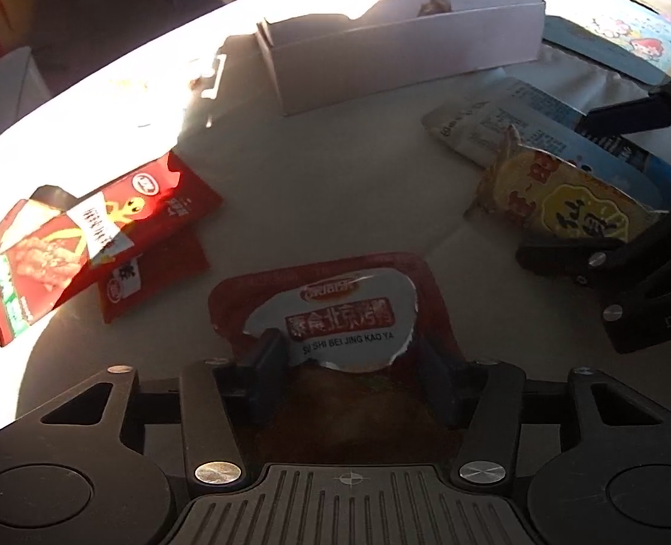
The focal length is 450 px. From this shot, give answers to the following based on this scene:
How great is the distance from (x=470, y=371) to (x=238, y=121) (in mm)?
234

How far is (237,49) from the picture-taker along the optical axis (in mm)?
338

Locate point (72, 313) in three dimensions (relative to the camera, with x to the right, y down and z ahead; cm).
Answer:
(-13.8, 2.4, 20.5)

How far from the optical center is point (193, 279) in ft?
0.69

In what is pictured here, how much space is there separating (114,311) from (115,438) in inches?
5.90

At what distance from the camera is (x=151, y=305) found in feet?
0.67

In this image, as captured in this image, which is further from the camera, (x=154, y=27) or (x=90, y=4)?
(x=90, y=4)

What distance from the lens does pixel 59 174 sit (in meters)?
0.28

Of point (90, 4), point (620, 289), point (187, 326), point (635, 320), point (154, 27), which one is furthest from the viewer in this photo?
point (90, 4)

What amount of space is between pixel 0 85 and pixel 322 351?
96.7 centimetres

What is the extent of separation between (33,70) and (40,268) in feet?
2.96

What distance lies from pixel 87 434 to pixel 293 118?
243 mm

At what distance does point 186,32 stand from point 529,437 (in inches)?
17.01

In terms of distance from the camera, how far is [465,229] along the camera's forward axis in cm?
21.2

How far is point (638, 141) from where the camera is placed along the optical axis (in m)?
0.23

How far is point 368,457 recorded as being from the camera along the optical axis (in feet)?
0.42

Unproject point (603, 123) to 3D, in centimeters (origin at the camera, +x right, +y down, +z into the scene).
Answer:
(15.3, -8.3, 21.2)

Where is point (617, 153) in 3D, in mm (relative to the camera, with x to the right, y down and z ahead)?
(162, -65, 213)

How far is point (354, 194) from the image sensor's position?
9.10 inches

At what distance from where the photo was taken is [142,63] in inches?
13.84

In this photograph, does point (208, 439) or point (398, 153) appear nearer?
point (208, 439)

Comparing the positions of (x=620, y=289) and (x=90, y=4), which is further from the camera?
(x=90, y=4)

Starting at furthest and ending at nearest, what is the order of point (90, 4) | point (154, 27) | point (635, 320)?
1. point (90, 4)
2. point (154, 27)
3. point (635, 320)
